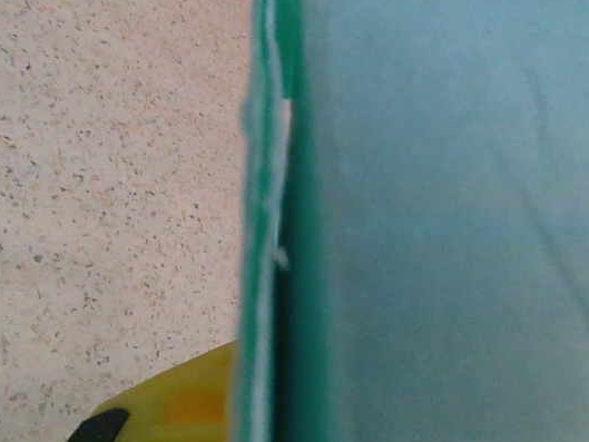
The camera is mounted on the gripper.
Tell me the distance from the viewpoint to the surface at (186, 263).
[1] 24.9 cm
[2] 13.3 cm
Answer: 1
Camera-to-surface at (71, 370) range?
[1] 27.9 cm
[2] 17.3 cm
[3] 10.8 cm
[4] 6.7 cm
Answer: 2
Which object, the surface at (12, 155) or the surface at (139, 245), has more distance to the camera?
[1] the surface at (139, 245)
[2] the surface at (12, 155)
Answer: 1
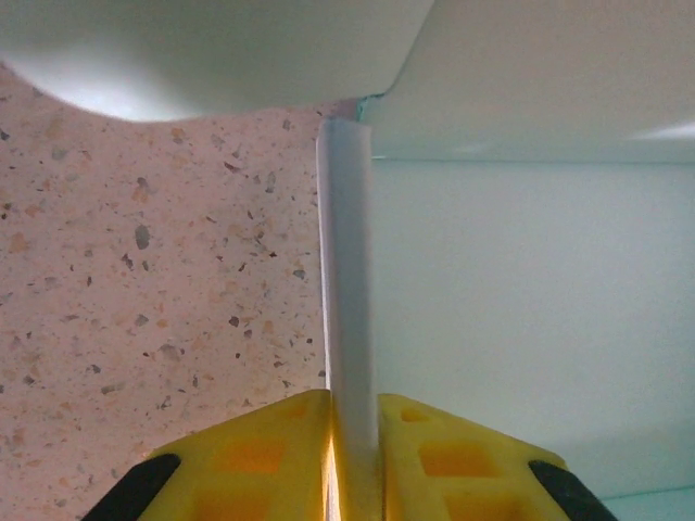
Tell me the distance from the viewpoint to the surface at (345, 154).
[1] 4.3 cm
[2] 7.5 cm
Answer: 2
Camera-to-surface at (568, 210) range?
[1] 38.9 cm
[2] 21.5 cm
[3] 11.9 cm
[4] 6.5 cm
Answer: 3
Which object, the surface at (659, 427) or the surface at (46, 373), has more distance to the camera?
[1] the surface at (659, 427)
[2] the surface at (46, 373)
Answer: 1
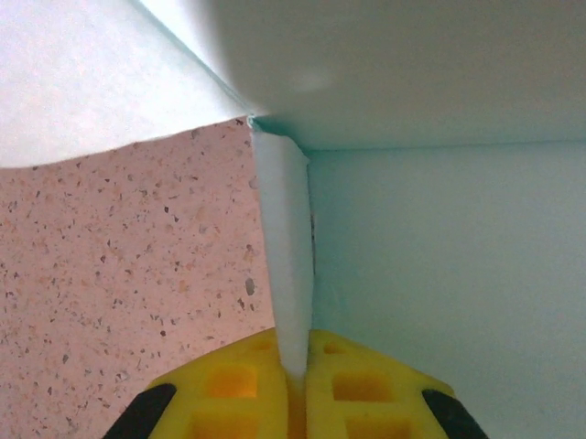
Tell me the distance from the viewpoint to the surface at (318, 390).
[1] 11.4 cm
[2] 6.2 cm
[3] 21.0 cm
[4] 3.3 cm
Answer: 2
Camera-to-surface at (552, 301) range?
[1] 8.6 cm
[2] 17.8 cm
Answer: 1
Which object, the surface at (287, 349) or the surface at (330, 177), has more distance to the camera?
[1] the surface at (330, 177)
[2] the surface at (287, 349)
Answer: 1
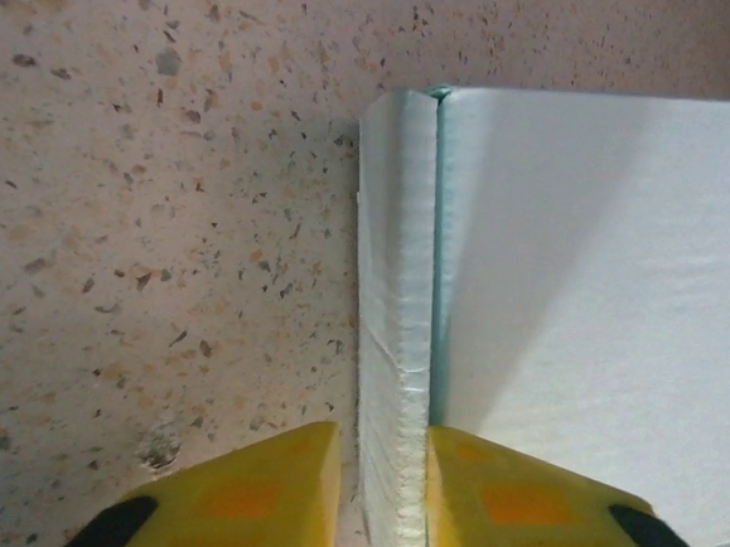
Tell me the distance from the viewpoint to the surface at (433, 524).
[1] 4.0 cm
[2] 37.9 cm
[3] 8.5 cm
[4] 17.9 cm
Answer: 3
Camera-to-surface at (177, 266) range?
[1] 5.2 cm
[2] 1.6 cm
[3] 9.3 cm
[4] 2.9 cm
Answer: 3
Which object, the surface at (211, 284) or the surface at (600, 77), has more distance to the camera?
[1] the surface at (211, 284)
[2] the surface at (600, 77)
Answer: 2
